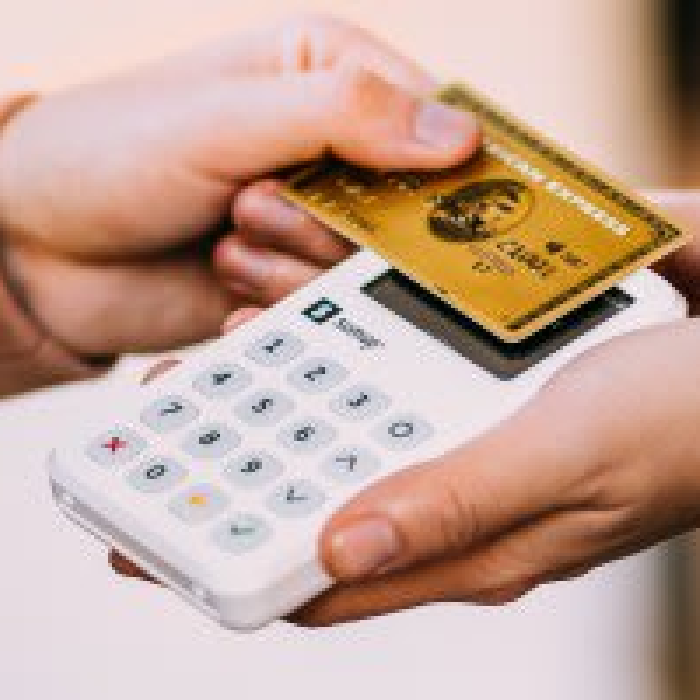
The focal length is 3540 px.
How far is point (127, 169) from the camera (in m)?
0.919
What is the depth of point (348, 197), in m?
0.886
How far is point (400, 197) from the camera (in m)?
0.882
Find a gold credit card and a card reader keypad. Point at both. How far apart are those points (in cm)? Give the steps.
Gold credit card: at (495, 225), depth ~ 86.3 cm
Card reader keypad: at (260, 442), depth ~ 81.5 cm
Gap across the image ~ 8.0 cm
Depth gap = 86.3 - 81.5 = 4.8 cm
Total distance = sqrt(gap across the image**2 + depth gap**2) = sqrt(8.0**2 + 4.8**2) = 9.3 cm
